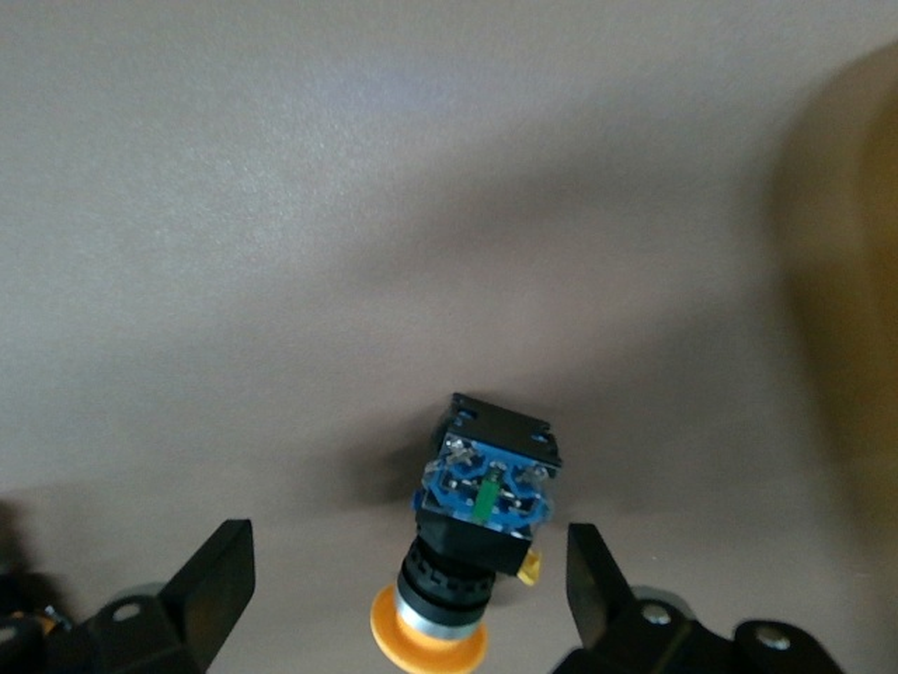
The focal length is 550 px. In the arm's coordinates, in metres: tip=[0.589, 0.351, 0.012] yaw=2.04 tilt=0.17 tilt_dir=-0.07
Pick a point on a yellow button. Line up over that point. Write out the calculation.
Yellow button: pixel (480, 528)
Going straight down, the gripper lands at: (416, 536)
Gap right in the image ≈ 0.020 m
Gap up in the image ≈ 0.010 m
Image right, in the arm's axes = (cos(yaw), sin(yaw)) = (cos(2.04), sin(2.04)) = (-0.452, 0.892)
Image up, in the arm's axes = (-sin(yaw), cos(yaw)) = (-0.892, -0.452)
Move = gap right × image right + gap up × image up = 0.020 × (-0.452, 0.892) + 0.010 × (-0.892, -0.452) = (-0.018, 0.013) m
Goal = tip + move = (0.589, 0.351) + (-0.018, 0.013) = (0.571, 0.364) m
Length of the move = √((-0.018)² + 0.013²) = 0.022 m
Lined up to begin with (within 0.02 m)? 0.022 ≥ 0.02, so no
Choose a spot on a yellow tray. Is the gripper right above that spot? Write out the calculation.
Yellow tray: pixel (856, 281)
Going straight down, the gripper lands at: (416, 536)
Gap right in the image ≈ 0.123 m
Gap up in the image ≈ 0.075 m
Image right, in the arm's axes = (cos(yaw), sin(yaw)) = (cos(2.04), sin(2.04)) = (-0.452, 0.892)
Image up, in the arm's axes = (-sin(yaw), cos(yaw)) = (-0.892, -0.452)
Move = gap right × image right + gap up × image up = 0.123 × (-0.452, 0.892) + 0.075 × (-0.892, -0.452) = (-0.122, 0.076) m
Goal = tip + move = (0.589, 0.351) + (-0.122, 0.076) = (0.467, 0.427) m
Length of the move = √((-0.122)² + 0.076²) = 0.144 m
Lined up (within 0.02 m)? 0.144 ≥ 0.02, so no
